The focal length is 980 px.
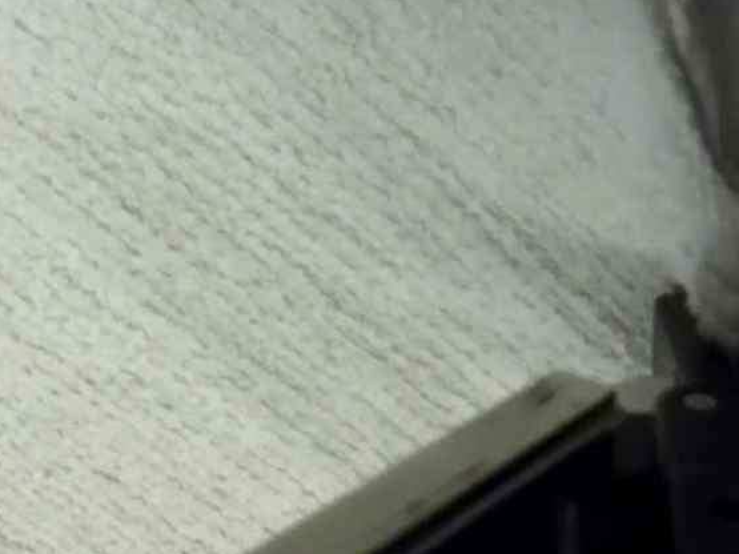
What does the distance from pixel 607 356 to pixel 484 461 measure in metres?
0.07

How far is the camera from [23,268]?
21.6 cm

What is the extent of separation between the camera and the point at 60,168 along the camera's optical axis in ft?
0.66

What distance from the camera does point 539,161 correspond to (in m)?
0.17

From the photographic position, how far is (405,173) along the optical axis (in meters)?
0.18

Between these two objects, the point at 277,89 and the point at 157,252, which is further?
the point at 157,252

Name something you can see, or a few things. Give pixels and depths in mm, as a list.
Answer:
- white cloth (229,168): 188 mm

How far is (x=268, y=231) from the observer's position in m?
0.19

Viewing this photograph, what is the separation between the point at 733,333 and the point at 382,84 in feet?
0.24

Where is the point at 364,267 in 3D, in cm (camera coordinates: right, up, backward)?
(-0.1, 0.2, -18.5)

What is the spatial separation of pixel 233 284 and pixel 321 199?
0.03 meters

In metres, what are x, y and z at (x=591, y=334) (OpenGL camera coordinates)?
(0.040, -0.011, -0.175)

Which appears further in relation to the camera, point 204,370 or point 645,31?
point 204,370

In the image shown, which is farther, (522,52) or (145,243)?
(145,243)

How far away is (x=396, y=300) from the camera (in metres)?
0.18

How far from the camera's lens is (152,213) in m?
0.20

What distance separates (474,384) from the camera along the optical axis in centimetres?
18.7

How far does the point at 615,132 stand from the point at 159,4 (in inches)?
3.27
